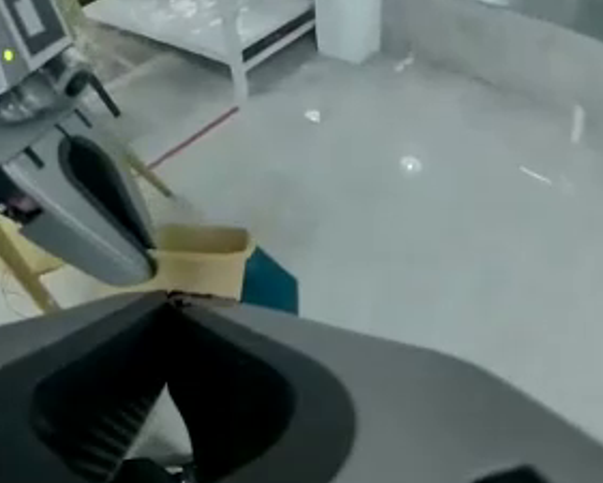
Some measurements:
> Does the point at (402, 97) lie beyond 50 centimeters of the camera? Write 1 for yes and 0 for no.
1
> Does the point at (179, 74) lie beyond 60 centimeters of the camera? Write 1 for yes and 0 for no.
1
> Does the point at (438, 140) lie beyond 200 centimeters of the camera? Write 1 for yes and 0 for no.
0
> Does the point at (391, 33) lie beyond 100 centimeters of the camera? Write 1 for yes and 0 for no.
1
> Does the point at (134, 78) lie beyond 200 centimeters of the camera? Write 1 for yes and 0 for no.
0
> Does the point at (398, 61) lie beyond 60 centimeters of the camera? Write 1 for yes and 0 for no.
1
